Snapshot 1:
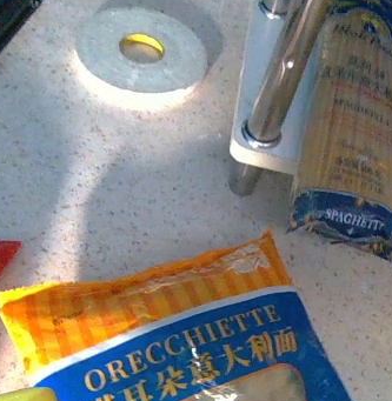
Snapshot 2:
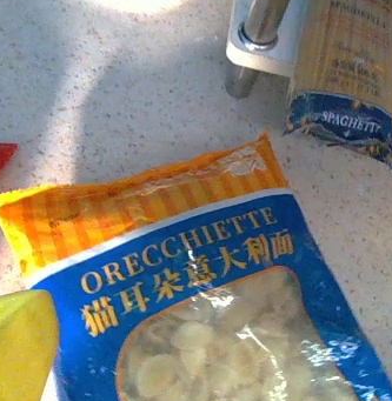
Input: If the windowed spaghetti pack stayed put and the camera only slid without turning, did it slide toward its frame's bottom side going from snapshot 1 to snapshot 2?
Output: Yes.
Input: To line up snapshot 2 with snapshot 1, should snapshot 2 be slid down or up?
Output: Down.
